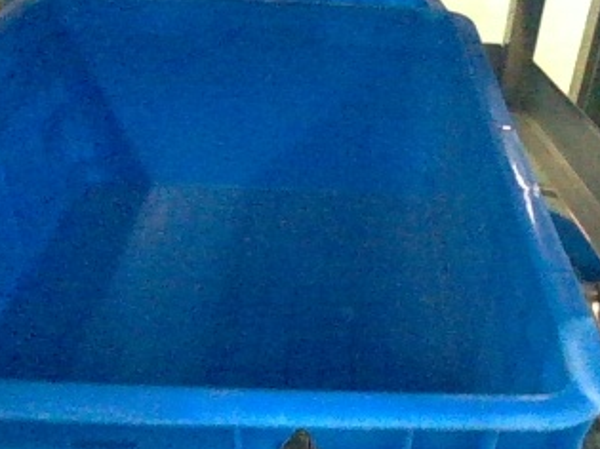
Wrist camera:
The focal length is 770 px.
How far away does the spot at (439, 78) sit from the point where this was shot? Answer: 599 mm.
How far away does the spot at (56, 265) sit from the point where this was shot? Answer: 574 mm.
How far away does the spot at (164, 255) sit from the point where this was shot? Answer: 598 mm.
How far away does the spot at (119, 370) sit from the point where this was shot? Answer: 491 mm.
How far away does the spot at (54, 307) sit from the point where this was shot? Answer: 536 mm.
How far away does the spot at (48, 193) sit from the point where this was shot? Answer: 588 mm.
